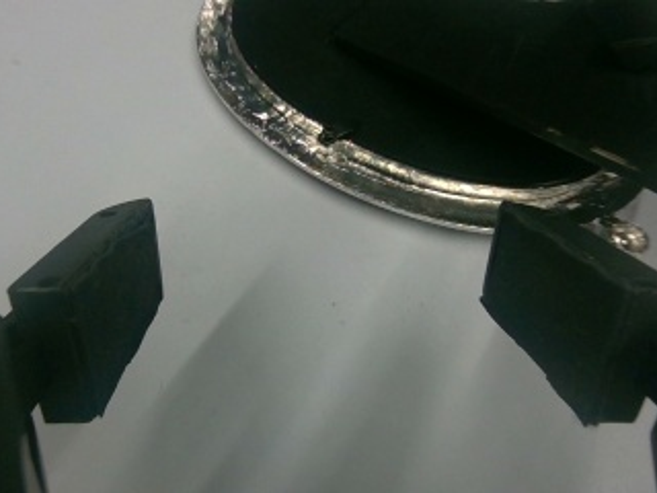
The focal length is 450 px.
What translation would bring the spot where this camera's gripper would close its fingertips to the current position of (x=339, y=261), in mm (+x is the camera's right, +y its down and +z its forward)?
(6, 9, 25)

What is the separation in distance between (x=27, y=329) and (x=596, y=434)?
127 millimetres

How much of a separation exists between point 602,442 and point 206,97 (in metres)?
0.161

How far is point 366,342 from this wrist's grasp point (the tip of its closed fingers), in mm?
36

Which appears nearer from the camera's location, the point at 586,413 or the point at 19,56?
the point at 586,413

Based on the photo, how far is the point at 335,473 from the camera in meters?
0.104

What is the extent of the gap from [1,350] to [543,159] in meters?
0.155

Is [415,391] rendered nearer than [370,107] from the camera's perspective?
Yes

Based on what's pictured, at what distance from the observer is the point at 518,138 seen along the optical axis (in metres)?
0.155

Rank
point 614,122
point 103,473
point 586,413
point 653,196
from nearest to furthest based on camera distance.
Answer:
1. point 586,413
2. point 103,473
3. point 614,122
4. point 653,196

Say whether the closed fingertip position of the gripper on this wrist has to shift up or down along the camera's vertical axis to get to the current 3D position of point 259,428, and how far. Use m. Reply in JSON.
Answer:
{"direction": "down", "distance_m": 0.049}

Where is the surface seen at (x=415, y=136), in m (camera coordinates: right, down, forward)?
(0.029, -0.037, 0.152)

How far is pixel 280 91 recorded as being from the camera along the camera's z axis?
0.157 meters

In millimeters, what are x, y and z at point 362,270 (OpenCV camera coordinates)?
(10, 7, 132)

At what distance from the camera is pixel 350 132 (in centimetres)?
15.0

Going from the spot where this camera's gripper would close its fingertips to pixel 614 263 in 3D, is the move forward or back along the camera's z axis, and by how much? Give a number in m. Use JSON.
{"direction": "back", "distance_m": 0.034}

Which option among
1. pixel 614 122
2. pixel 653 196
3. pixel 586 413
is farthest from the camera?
pixel 653 196

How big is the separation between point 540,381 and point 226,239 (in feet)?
0.310

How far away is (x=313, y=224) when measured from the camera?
0.138 m

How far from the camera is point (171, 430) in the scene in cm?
10.5

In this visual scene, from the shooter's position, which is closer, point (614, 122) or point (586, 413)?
point (586, 413)

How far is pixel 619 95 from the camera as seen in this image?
0.447ft

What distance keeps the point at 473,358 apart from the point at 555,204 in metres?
0.055

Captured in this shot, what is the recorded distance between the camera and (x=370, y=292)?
12.8cm

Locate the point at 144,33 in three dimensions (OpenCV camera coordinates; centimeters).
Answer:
(-7.6, -8.8, 17.9)

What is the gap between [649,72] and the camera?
0.139 meters

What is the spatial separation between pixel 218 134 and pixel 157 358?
0.262 ft
